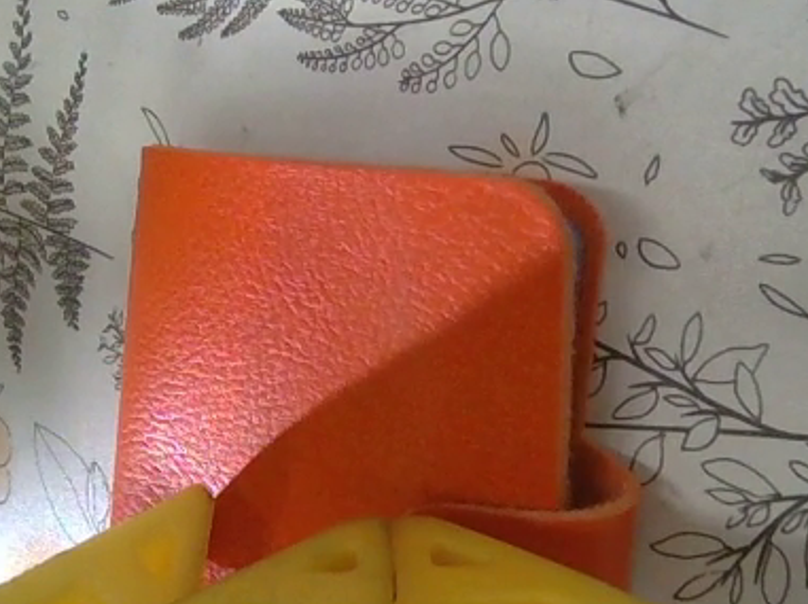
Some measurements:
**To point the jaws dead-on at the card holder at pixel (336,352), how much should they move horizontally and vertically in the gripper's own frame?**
0.7 cm left; 1.8 cm up.

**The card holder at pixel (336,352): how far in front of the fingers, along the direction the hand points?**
1.6 cm.

